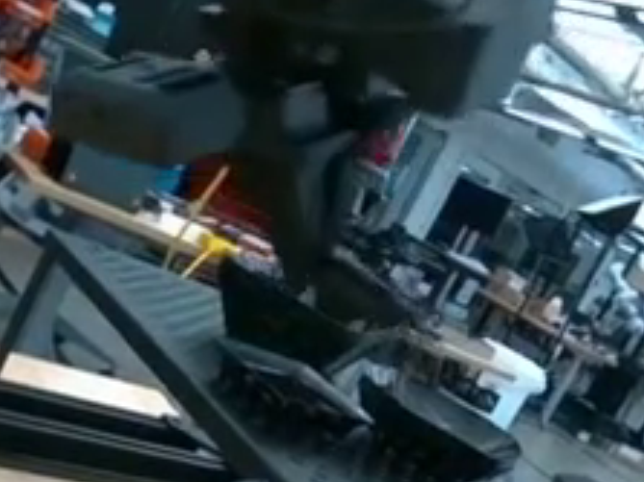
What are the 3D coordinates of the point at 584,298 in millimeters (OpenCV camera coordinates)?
(1367, 309, 4885)

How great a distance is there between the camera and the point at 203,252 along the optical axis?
2.417 metres

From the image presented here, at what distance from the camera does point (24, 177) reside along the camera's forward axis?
2.133 metres

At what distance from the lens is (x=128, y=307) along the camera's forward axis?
466 mm

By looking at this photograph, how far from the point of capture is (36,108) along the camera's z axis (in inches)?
88.24

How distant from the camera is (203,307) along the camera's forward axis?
0.543 meters

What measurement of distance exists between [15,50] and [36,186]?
0.994ft

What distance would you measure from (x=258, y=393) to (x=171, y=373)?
40 mm

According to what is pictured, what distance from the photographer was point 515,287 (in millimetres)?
4902

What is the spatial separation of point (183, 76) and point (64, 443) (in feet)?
1.295

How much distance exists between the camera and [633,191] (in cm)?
487.4

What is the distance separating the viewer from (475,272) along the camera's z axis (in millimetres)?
4901

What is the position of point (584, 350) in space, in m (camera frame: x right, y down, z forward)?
(1.375, 0.580, 4.878)

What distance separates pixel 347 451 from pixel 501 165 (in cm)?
463.8

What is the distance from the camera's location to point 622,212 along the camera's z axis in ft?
15.969

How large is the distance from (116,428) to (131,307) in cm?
24.4

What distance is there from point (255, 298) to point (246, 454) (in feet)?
0.492

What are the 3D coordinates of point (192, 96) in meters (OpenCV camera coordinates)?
(-0.039, -0.043, 0.290)
